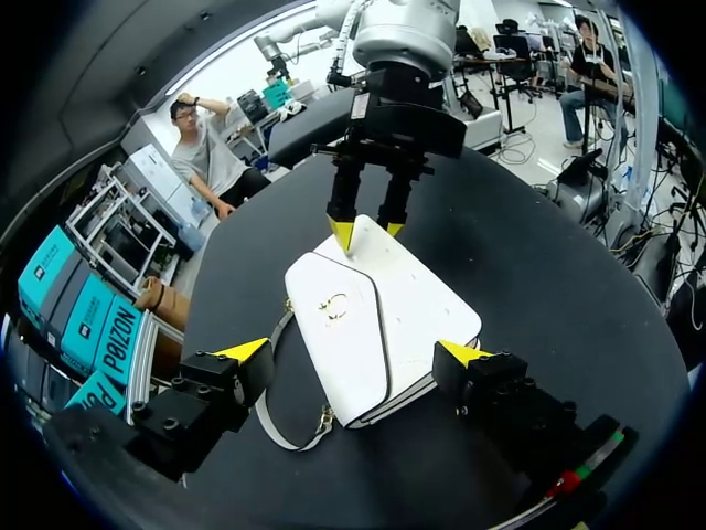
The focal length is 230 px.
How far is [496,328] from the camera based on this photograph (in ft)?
0.61

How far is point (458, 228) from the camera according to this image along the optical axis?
0.911 ft

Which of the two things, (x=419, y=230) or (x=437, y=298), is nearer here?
(x=437, y=298)

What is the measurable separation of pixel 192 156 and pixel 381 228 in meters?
1.47

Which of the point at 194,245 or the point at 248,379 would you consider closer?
the point at 248,379

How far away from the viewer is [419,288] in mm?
172

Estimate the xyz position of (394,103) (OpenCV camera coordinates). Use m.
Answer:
(0.032, -0.122, 0.147)

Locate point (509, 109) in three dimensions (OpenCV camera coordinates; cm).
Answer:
(150.5, -147.3, 149.8)

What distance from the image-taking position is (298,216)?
46.5cm

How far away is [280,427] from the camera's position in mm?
209

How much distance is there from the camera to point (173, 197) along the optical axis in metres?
3.23

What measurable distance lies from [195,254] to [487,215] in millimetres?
3718

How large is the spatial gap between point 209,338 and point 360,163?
15.39 inches

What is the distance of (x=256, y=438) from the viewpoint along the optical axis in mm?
208

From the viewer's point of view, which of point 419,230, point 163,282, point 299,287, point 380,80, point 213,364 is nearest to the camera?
point 213,364

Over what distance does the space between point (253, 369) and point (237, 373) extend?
1.3cm

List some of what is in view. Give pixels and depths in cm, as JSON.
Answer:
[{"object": "strap", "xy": [265, 421], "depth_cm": 21.7}]

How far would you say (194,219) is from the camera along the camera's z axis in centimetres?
358.0
